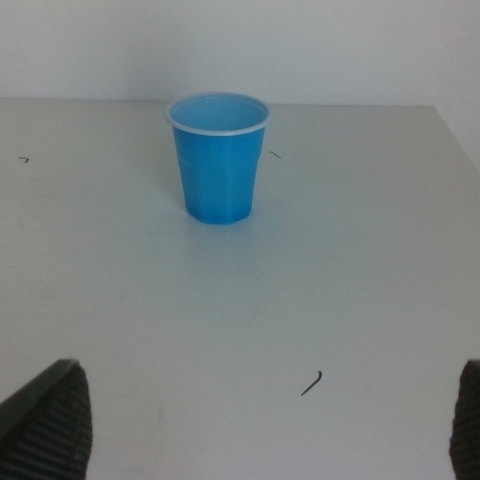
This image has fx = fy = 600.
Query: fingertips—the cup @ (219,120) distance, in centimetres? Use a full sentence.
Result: The cup @ (219,120) lies roughly 34.4 centimetres from the fingertips.
